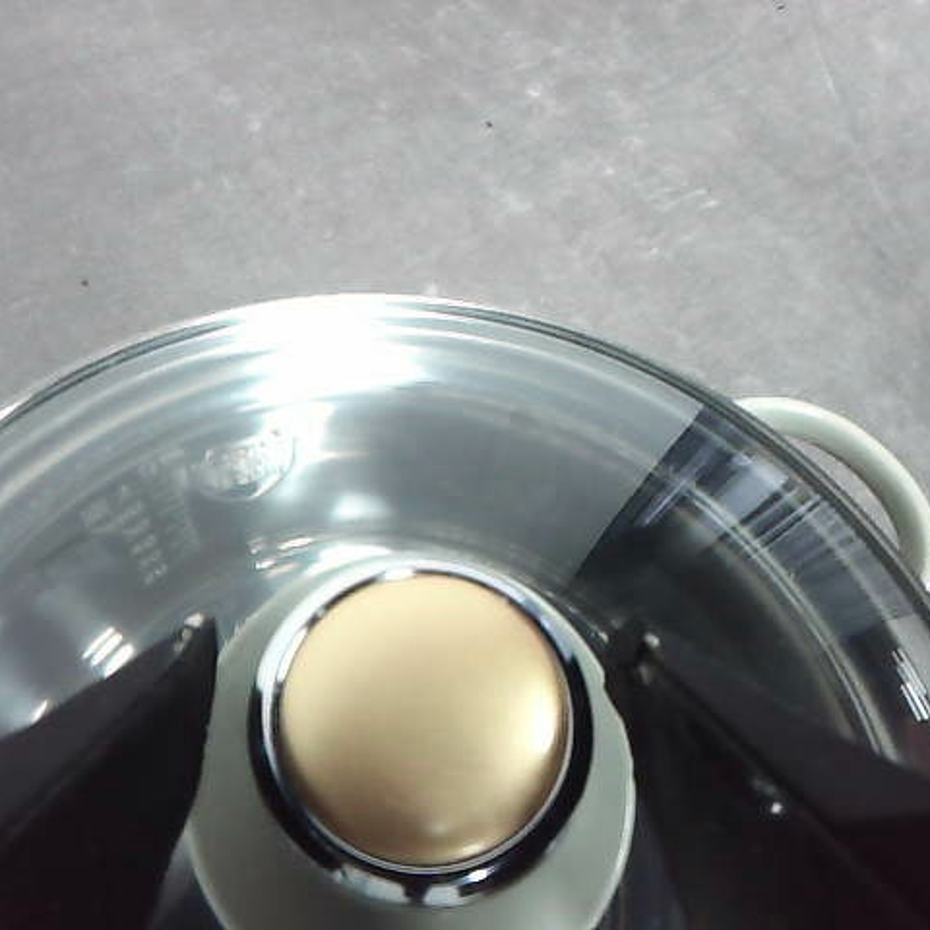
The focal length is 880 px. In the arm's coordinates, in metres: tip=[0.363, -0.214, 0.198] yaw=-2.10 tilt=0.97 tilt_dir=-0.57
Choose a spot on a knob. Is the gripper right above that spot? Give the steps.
Knob: pixel (421, 723)
Where the gripper would land: (415, 644)
Offset right in the picture ≈ 0.000 m
Offset up in the picture ≈ -0.015 m
Picture right, in the arm's axes = (cos(yaw), sin(yaw)) = (cos(-2.10), sin(-2.10)) = (-0.505, -0.863)
Picture up, in the arm's axes = (-sin(yaw), cos(yaw)) = (0.863, -0.505)
Move = offset right × picture right + offset up × picture up = 0.000 × (-0.505, -0.863) + (-0.015) × (0.863, -0.505) = (-0.013, 0.008) m
New position = tip + move = (0.363, -0.214) + (-0.013, 0.008) = (0.350, -0.206) m
Length of the move = √((-0.013)² + 0.008²) = 0.015 m
Lined up (within 0.02 m)? 0.015 < 0.02, so yes
